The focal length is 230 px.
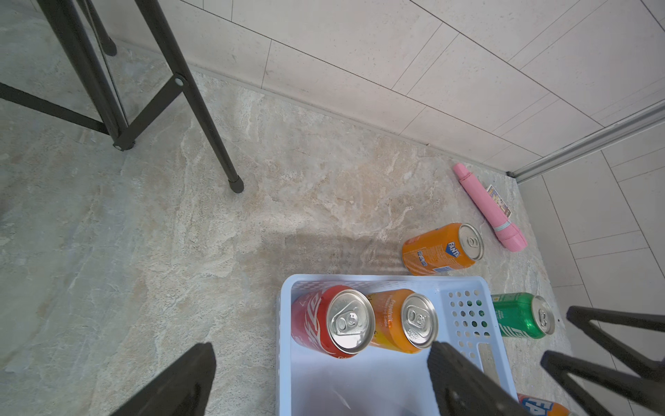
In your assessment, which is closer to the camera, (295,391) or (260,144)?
(295,391)

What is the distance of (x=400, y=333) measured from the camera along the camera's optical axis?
0.240 meters

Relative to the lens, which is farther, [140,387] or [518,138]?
[518,138]

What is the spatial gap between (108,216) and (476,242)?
475mm

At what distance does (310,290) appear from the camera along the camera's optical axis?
29.1 cm

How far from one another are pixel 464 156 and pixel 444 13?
0.385 m

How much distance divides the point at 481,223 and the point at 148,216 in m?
0.646

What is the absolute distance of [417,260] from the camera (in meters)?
0.375

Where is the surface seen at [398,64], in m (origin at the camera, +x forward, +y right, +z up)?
(0.405, 0.132, 0.251)

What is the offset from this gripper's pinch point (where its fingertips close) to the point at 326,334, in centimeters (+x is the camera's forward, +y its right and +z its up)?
(11.3, 0.3, -4.6)

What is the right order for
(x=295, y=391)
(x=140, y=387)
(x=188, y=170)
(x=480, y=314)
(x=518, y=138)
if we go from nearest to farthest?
(x=140, y=387) → (x=295, y=391) → (x=188, y=170) → (x=480, y=314) → (x=518, y=138)

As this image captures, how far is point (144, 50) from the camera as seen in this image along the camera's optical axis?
1.116 feet

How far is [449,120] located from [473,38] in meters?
0.171

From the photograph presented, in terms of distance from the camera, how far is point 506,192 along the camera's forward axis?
2.135 feet

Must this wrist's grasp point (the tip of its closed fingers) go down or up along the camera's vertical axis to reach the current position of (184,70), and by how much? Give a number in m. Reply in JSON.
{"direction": "up", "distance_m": 0.162}

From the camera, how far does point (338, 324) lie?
8.42 inches

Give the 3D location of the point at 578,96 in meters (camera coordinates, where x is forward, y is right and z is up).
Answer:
(0.478, 0.527, 0.236)

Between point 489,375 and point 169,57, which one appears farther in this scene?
point 489,375

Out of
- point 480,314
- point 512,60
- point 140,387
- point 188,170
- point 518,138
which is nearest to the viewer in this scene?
point 140,387

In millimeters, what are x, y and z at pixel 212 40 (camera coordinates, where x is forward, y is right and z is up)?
(358, -171, 258)

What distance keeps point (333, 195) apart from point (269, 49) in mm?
242

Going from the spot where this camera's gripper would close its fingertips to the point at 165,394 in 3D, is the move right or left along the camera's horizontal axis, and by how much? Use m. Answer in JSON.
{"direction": "left", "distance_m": 0.045}

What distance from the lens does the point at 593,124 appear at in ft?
1.807

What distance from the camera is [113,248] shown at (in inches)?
9.99

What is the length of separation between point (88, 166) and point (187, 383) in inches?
12.50

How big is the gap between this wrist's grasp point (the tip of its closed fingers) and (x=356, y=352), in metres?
0.136

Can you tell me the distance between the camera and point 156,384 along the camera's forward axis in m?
0.069
